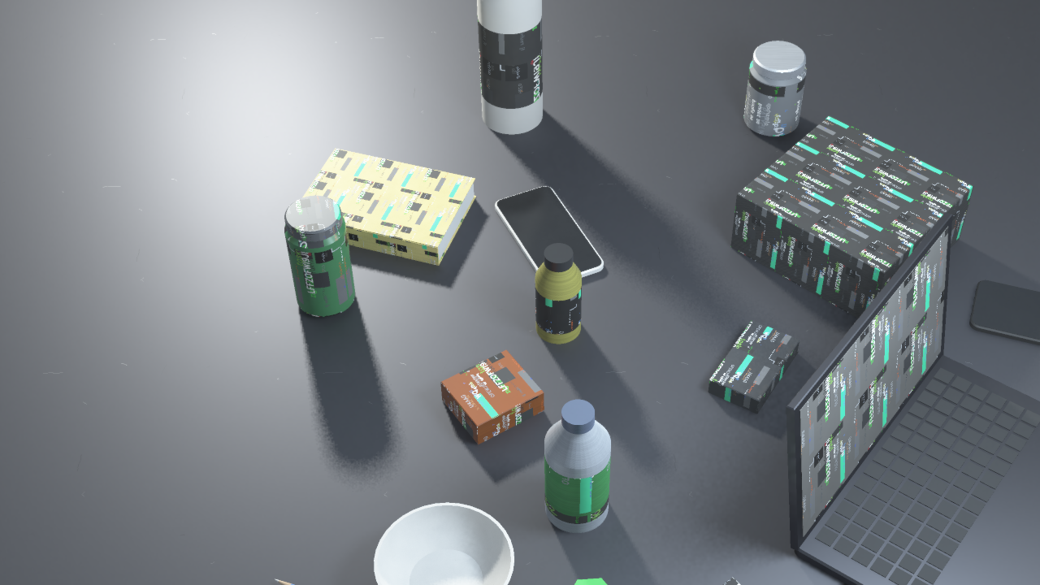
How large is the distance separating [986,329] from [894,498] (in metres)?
0.264

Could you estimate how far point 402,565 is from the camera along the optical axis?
135.5cm

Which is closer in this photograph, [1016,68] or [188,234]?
[188,234]

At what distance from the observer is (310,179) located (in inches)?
69.02

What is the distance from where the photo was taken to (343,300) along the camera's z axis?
1.580 meters

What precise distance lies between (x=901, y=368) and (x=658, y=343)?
0.261m

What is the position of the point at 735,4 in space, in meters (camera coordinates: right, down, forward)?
(0.294, -0.393, 1.992)

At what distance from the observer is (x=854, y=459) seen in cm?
140.2

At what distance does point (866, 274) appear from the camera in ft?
5.018

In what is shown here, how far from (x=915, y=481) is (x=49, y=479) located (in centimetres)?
84.7

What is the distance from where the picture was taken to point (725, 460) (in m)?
1.447

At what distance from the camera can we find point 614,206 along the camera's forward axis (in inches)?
67.33

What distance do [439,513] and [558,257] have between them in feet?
0.965

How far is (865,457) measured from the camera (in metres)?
1.429

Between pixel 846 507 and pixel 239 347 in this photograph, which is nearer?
pixel 846 507

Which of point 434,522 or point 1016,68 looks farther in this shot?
point 1016,68

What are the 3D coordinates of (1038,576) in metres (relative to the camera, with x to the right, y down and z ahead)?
(0.473, 0.259, 1.332)
